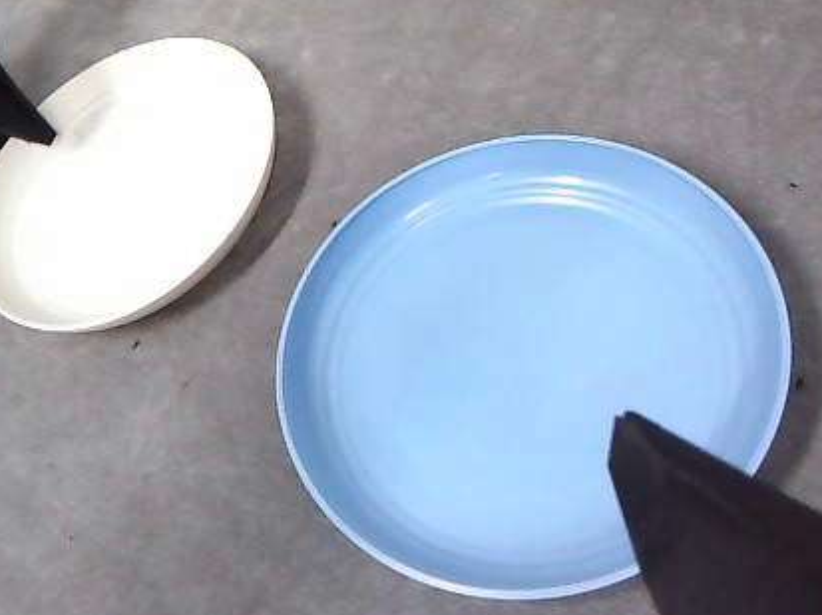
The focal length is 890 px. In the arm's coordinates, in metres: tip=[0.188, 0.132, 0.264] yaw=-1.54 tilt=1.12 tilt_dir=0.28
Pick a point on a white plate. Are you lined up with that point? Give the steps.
White plate: at (128, 180)
Spot straight below the gripper: below the image
Gap right in the image ~ -0.207 m
Gap up in the image ~ 0.305 m
Image right, in the arm's axes = (cos(yaw), sin(yaw)) = (cos(-1.54), sin(-1.54)) = (0.031, -1.000)
Image up, in the arm's axes = (-sin(yaw), cos(yaw)) = (1.000, 0.031)
Move = gap right * image right + gap up * image up = -0.207 * (0.031, -1.000) + 0.305 * (1.000, 0.031) = (0.299, 0.216) m
New position = tip + move = (0.188, 0.132) + (0.299, 0.216) = (0.487, 0.348) m
Length of the move = sqrt(0.299**2 + 0.216**2) = 0.369 m
Lined up (within 0.02 m)? 0.369 >= 0.02, so no
